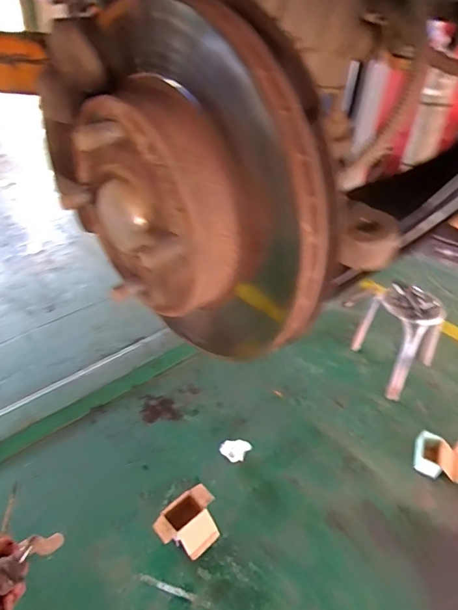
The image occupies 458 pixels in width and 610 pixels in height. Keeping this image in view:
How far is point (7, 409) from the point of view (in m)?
1.802

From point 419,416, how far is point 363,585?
2.529ft

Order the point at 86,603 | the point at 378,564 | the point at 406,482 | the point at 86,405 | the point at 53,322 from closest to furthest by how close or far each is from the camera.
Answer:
the point at 86,603 < the point at 378,564 < the point at 406,482 < the point at 86,405 < the point at 53,322

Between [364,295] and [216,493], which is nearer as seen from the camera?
[216,493]

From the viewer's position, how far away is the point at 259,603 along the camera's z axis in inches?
52.75

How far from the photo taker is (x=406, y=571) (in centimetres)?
148.0

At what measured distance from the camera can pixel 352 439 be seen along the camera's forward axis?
1.779 metres

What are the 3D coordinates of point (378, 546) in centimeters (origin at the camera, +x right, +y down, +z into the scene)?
(54.0, 87.1, 154.3)

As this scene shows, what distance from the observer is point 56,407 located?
1.825 metres

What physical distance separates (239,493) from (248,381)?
534 millimetres

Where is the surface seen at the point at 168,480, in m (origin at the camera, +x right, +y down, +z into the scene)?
(-0.232, 0.669, 1.635)

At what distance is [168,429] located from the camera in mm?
1822

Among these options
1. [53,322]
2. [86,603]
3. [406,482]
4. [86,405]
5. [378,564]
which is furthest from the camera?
[53,322]

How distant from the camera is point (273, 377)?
2.007 m

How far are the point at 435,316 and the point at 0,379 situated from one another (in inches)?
77.59

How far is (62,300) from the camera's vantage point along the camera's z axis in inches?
91.63

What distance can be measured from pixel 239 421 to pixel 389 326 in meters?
0.926

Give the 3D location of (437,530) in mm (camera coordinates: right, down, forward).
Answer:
(762, 824, 1565)

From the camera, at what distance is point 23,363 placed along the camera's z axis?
2.031m

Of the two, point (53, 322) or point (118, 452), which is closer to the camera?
point (118, 452)

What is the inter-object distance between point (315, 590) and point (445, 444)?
79.6cm

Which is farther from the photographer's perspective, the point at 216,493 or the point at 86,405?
the point at 86,405

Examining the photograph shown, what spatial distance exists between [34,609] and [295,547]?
0.849 meters
